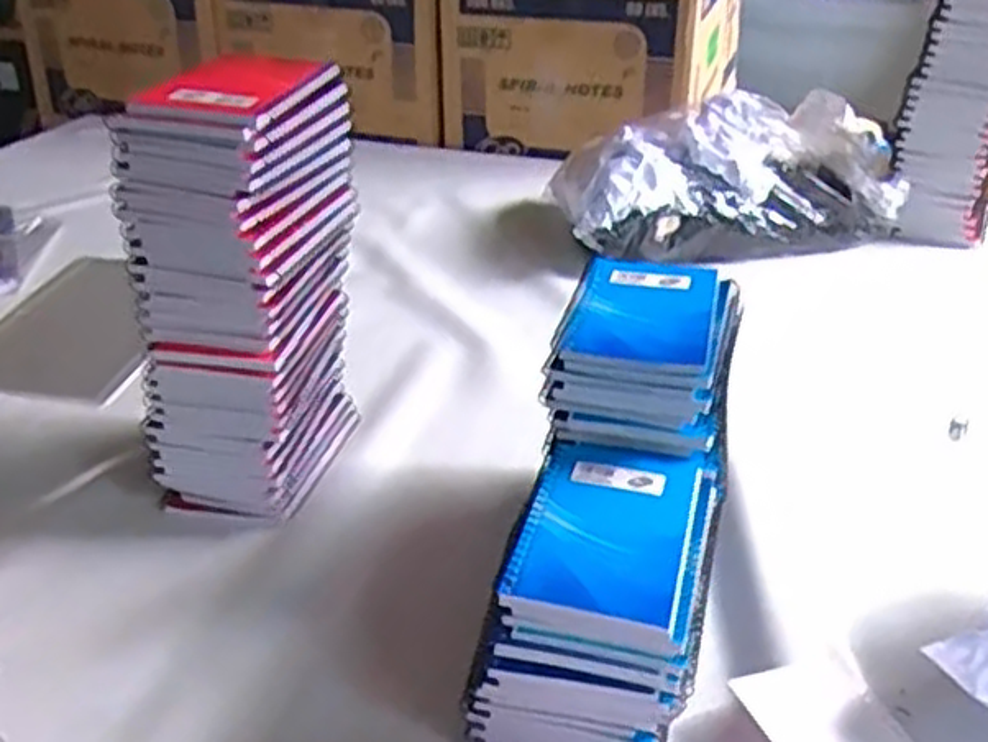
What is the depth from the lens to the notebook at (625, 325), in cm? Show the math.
Edge pixels: (554, 334), (716, 333)
Real size across the line of sight: about 9.9 cm
Size in pixels = sqrt((716 - 554)^2 + (334 - 333)^2) = 162 px
Focal length: about 990 px
Depth = focal length * real size / size in pixels = 990 * 9.9 / 162 = 60.5 cm
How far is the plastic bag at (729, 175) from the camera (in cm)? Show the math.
Edge pixels: (548, 191), (892, 148)
Real size across the line of sight: about 38.2 cm
Size in pixels = sqrt((892 - 548)^2 + (191 - 148)^2) = 347 px
Depth = focal length * real size / size in pixels = 990 * 38.2 / 347 = 109.0 cm
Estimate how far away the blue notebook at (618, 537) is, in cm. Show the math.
Edge pixels: (623, 450), (586, 639)
Real size across the line of sight: about 9.9 cm
Size in pixels = sqrt((623 - 586)^2 + (639 - 450)^2) = 193 px
Depth = focal length * real size / size in pixels = 990 * 9.9 / 193 = 50.8 cm
